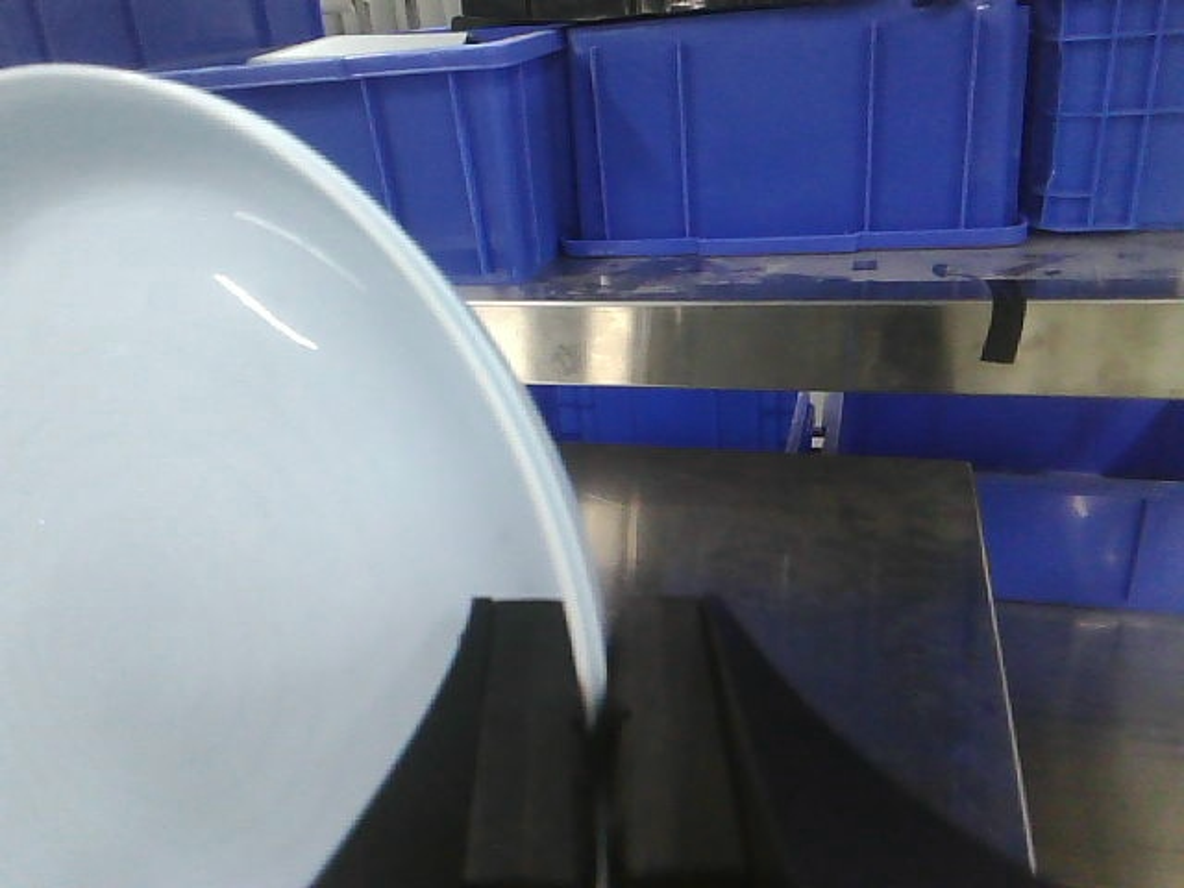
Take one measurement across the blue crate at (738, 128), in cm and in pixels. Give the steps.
True size ≈ 32.1 cm
Opposite edges: (574, 134), (1022, 120)
Size in the image = √((1022 - 574)² + (134 - 120)²) = 448 px
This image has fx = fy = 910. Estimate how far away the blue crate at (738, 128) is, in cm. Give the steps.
Depth = focal length · true size / size in the image = 910 · 32.1 / 448 = 65.2 cm
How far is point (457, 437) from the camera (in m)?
0.13
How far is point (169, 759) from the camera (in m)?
0.15
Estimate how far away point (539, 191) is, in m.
0.69
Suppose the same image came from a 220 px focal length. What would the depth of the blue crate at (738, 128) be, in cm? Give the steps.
Depth = focal length · true size / size in the image = 220 · 32.1 / 448 = 15.8 cm
